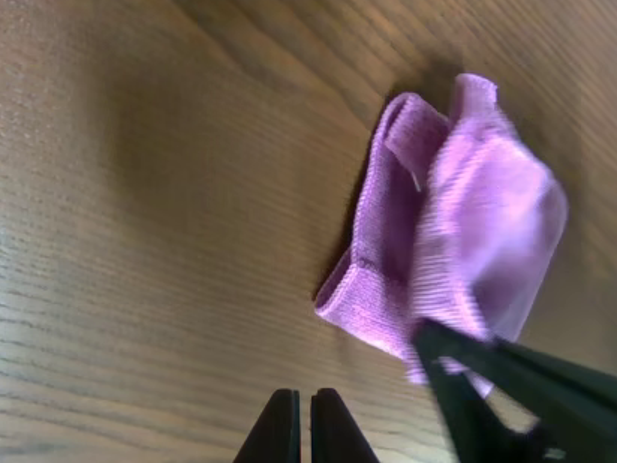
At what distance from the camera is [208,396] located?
0.236 metres

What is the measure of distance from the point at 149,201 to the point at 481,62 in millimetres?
208

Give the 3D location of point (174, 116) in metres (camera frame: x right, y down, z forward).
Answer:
(-0.057, -0.049, 0.205)

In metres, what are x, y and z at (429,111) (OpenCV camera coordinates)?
(0.064, -0.064, 0.263)

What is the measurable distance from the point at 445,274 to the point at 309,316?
0.282 feet

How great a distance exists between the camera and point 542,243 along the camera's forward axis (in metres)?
0.282

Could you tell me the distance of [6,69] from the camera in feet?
0.565

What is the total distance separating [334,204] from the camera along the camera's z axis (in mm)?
255

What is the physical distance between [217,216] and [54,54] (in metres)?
0.091

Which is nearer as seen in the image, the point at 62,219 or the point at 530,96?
the point at 62,219

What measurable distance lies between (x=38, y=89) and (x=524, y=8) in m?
0.276

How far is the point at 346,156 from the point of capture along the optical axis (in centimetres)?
25.3

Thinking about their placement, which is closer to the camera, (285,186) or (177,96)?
(177,96)

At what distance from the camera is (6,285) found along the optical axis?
0.603 feet

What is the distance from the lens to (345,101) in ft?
0.810

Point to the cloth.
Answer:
[460, 225]

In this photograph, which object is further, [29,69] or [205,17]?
[205,17]

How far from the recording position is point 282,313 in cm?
25.0
